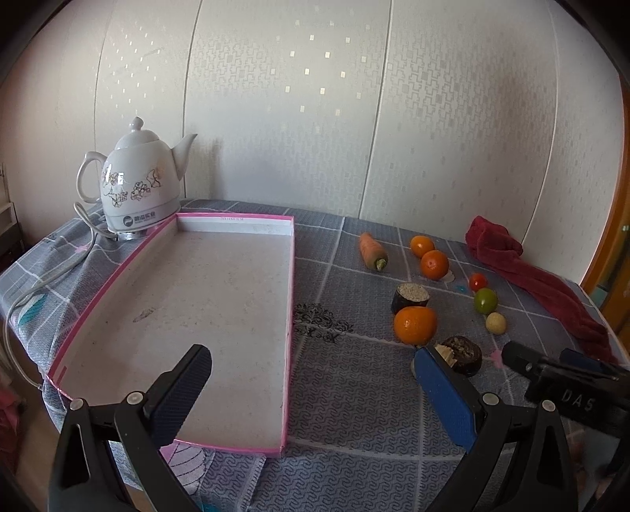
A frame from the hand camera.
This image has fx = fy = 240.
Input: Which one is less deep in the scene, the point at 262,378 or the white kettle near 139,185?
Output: the point at 262,378
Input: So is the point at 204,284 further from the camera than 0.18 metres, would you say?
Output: yes
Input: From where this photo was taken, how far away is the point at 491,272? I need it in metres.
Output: 0.345 metres
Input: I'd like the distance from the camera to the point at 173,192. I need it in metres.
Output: 0.337 metres
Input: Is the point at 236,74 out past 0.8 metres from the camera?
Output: no
